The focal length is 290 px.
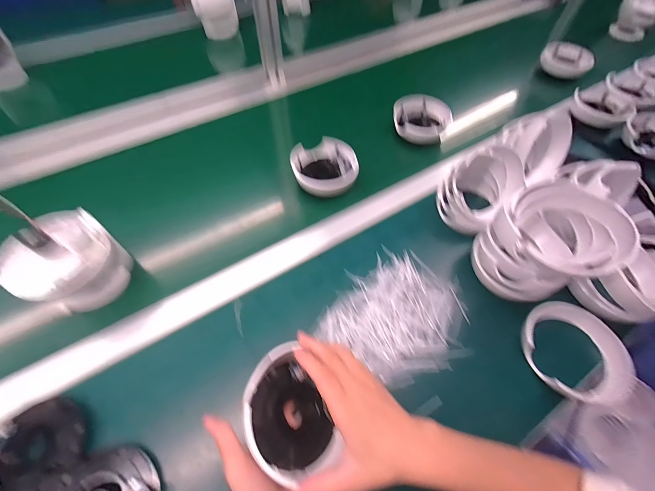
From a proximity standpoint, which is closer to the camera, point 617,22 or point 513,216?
point 513,216

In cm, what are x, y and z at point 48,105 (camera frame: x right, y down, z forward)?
(-81.6, -41.1, 85.4)

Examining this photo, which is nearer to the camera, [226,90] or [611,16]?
[226,90]

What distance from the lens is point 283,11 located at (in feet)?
3.345

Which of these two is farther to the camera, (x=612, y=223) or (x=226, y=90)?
(x=226, y=90)

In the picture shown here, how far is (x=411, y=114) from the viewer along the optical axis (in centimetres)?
64.4

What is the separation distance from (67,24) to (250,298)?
2.421 metres

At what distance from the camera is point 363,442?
0.799 ft

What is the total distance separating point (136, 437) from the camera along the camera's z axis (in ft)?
1.094

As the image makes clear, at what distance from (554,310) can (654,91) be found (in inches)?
26.69

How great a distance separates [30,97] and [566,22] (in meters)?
2.071

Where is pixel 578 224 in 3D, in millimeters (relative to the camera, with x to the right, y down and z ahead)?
(344, -29, 400)

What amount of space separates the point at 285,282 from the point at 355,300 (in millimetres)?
111

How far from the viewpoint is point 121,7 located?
1815mm

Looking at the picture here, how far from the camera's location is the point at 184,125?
68.8 cm

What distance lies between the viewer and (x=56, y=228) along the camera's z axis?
0.383 m

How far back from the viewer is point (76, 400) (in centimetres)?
32.4

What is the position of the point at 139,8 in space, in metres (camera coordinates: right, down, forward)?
(-1.187, -1.497, 1.840)

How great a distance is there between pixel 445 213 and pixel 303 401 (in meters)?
0.365

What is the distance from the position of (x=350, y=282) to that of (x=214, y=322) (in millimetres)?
197

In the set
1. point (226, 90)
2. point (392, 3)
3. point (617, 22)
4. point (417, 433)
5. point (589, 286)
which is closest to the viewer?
point (417, 433)

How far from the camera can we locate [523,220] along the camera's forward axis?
444 mm

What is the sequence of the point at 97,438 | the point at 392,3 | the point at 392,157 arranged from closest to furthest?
the point at 97,438 → the point at 392,157 → the point at 392,3
